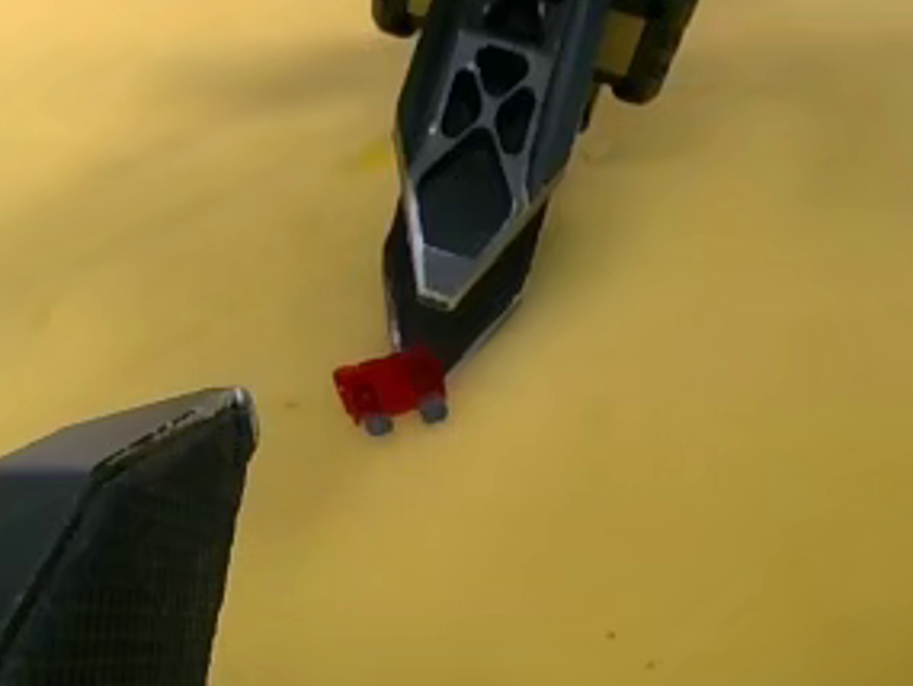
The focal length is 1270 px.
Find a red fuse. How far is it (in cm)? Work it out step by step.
Position in the image: (386, 389)
Endpoints: (341, 403), (445, 380)
Size in pixels = √((445 − 341)² + (403 − 380)²) = 107 px
Actual size ≈ 1.8 cm
Depth = focal length × actual size ÷ size in pixels = 1270 × 1.8 ÷ 107 = 21.4 cm
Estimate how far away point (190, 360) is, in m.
0.241
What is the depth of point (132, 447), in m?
0.080
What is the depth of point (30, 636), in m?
0.064
